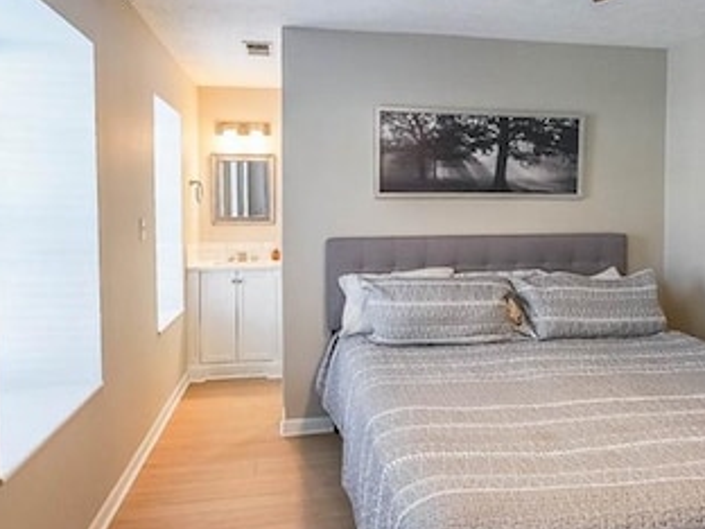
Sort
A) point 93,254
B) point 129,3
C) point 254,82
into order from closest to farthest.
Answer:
point 93,254
point 129,3
point 254,82

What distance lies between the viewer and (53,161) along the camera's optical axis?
237cm

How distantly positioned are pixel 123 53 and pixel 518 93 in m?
2.13

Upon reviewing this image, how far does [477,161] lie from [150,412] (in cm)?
231

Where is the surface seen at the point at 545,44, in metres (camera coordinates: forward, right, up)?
(3.37, 1.19, 1.34)

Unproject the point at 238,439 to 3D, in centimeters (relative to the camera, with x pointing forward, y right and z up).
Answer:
(349, -61, -98)

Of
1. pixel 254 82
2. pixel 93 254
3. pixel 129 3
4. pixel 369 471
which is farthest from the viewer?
pixel 254 82

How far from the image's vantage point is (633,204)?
3500 millimetres

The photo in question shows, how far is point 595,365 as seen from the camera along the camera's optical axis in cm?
237

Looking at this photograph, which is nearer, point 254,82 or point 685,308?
point 685,308

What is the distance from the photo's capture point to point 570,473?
144cm

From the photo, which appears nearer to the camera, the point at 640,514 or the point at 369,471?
the point at 640,514

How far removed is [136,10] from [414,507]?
9.10 ft

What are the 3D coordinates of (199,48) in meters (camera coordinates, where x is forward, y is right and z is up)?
(3.78, -0.92, 1.37)

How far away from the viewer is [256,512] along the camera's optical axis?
2699mm

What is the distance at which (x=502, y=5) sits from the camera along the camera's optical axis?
2.77m

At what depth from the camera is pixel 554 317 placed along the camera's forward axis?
9.25ft

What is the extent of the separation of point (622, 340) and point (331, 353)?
4.99 ft

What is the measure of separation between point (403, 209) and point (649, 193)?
159cm

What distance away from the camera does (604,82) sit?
11.2ft

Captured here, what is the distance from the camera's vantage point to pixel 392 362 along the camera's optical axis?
2505 mm

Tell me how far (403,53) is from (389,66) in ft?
0.37

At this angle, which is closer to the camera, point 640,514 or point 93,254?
point 640,514
